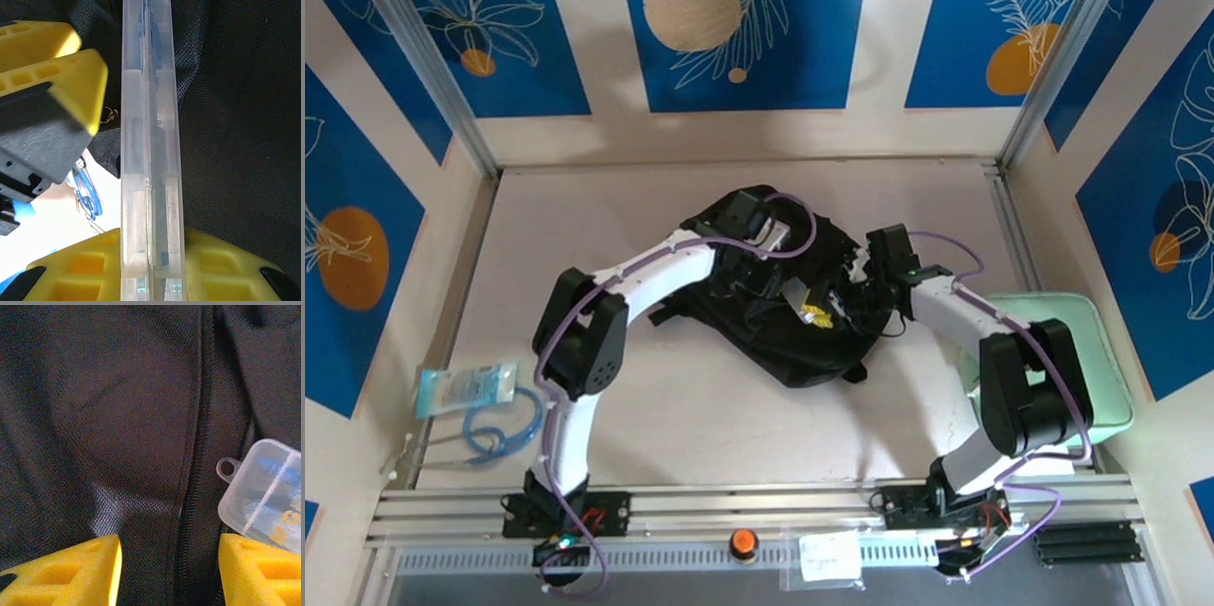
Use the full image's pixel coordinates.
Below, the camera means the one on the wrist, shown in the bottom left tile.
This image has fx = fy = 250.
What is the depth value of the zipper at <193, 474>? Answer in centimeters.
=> 11.0 cm.
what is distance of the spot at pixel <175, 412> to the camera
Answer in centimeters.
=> 11.1 cm.
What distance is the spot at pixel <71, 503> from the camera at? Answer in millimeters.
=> 103 mm.
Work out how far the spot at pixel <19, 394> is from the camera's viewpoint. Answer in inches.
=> 4.0 in.
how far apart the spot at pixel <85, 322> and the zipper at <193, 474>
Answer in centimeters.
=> 8.2 cm.
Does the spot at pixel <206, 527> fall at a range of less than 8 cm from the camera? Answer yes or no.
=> No.
